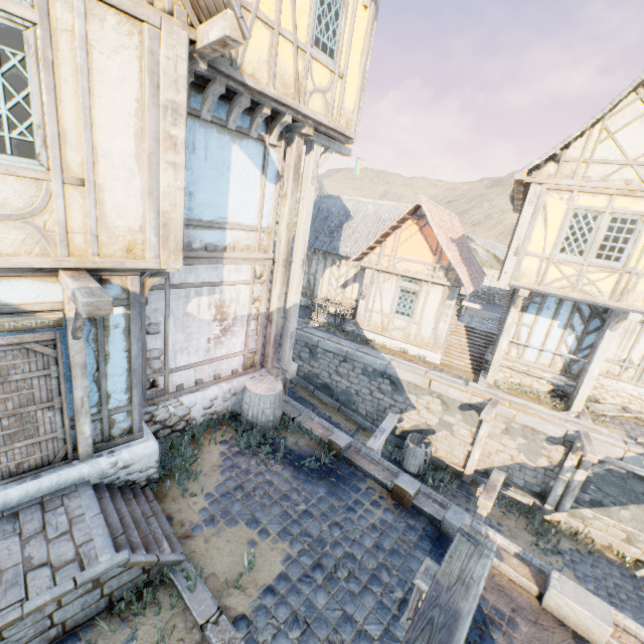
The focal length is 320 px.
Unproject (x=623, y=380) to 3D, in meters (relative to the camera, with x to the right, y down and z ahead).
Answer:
(11.38, 2.22, 12.16)

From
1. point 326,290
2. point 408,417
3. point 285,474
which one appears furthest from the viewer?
point 326,290

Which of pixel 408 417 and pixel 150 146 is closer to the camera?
pixel 150 146

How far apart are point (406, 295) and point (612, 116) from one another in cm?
800

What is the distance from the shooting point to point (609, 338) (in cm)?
1012

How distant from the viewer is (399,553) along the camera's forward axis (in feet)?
17.7

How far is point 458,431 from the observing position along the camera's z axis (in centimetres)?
1198

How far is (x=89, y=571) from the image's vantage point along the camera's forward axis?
148 inches

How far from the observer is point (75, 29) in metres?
3.36

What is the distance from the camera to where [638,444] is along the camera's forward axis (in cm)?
988

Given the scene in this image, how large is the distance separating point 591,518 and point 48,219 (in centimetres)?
1549

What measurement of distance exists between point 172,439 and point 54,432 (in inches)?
94.9

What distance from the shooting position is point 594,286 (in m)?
9.22

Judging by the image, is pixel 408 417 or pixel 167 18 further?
pixel 408 417

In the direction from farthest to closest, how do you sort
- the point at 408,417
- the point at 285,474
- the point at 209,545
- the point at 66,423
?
the point at 408,417 > the point at 285,474 > the point at 209,545 > the point at 66,423

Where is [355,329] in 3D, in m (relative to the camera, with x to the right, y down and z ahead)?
(1.60, 0.36, 15.33)

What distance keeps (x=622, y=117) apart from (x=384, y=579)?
39.1 ft

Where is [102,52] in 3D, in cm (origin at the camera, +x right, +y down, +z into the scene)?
(-244, -299, 358)

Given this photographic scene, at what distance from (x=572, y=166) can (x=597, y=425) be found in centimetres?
790

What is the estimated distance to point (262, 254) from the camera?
7457 millimetres

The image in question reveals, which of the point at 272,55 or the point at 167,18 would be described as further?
the point at 272,55

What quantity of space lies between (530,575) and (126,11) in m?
9.51

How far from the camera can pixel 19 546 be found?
391 cm
